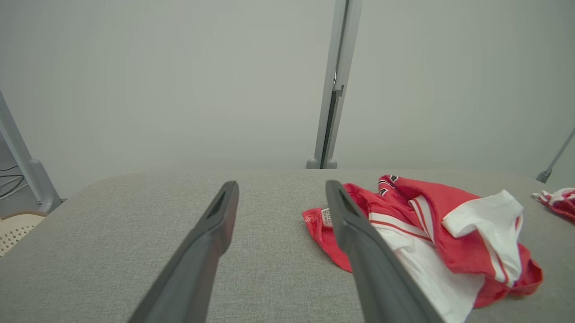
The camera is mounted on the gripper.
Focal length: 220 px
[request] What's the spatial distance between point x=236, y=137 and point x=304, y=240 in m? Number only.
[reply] 0.540
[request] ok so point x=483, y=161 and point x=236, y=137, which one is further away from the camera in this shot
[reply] point x=483, y=161
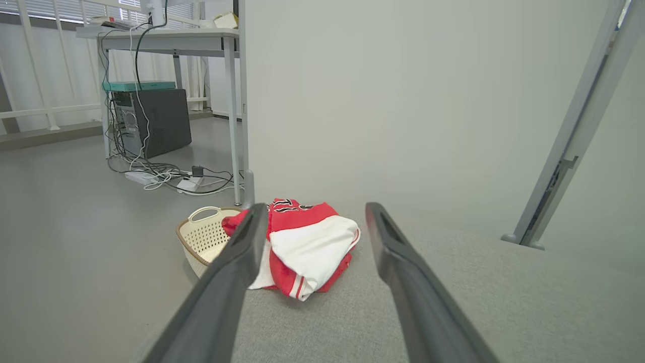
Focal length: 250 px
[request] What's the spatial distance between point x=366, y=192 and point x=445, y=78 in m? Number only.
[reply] 0.420
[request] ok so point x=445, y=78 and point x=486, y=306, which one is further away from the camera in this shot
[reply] point x=445, y=78
